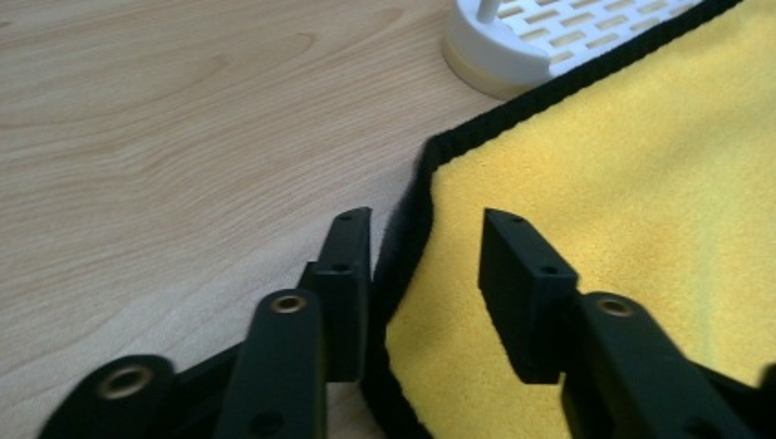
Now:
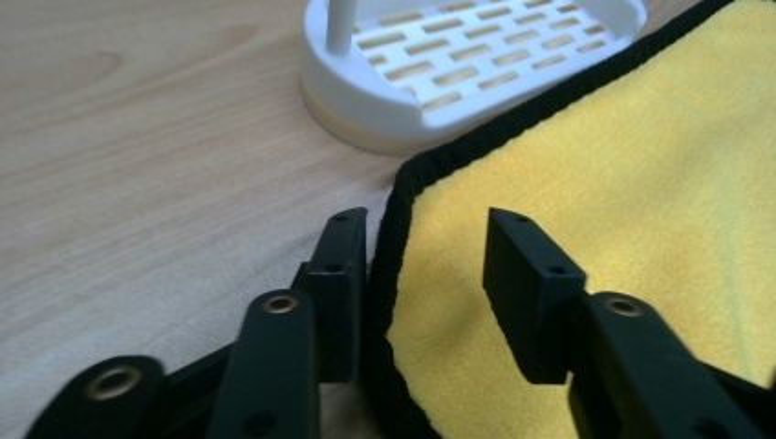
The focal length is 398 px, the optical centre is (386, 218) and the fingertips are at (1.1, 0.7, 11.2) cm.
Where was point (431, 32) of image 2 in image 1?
[543, 4]
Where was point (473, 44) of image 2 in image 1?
[578, 13]
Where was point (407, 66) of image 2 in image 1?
[528, 32]
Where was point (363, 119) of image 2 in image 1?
[502, 72]
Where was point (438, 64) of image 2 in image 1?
[552, 30]
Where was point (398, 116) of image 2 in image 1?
[532, 67]
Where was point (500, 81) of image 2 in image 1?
[601, 42]
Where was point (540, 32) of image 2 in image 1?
out of view
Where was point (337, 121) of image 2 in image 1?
[478, 75]
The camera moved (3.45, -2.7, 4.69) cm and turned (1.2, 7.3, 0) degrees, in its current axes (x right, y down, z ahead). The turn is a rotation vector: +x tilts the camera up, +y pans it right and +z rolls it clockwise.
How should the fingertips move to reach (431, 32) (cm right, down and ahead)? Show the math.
Match in image 1: (543, 4)
Lens distortion: small
With the camera's turn undone = (543, 4) rotated by (-1.2, -7.3, 0) degrees = (486, 23)
Disparity in x = 486 - 431 = 55 px
Pixels from centre = 486 - 386 = 100 px
Depth = (focal length * move right - pixels from centre * move ahead) / disparity = (398 * 3.45 - 100 * 4.69) / 55 = (1373.1 - 469) / 55 = 904.1 / 55 = 16.4 cm
Right of the camera = (x - centre x) * depth / focal length = (431 - 386) * 16.4 / 398 = 1.9 cm
Down from the camera = (y - centre y) * depth / focal length = (32 - 218) * 16.4 / 398 = -7.7 cm
From the fingertips = (right, down, depth) - fingertips = (1.9, -7.7, 16.4) - (1.1, 0.7, 11.2) = (0.8, -8.4, 5.2) cm
Between the fingers? no
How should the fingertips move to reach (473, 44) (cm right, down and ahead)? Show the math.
Match in image 1: (578, 13)
Lens distortion: small
With the camera's turn undone = (578, 13) rotated by (-1.2, -7.3, 0) degrees = (517, 33)
Disparity in x = 517 - 473 = 44 px
Pixels from centre = 517 - 386 = 131 px
Depth = (focal length * move right - pixels from centre * move ahead) / disparity = (398 * 3.45 - 131 * 4.69) / 44 = (1373.1 - 614.39) / 44 = 758.71 / 44 = 17.2 cm
Right of the camera = (x - centre x) * depth / focal length = (473 - 386) * 17.2 / 398 = 3.8 cm
Down from the camera = (y - centre y) * depth / focal length = (44 - 218) * 17.2 / 398 = -7.5 cm
From the fingertips = (right, down, depth) - fingertips = (3.8, -7.5, 17.2) - (1.1, 0.7, 11.2) = (2.7, -8.2, 6.0) cm
Between the fingers? no
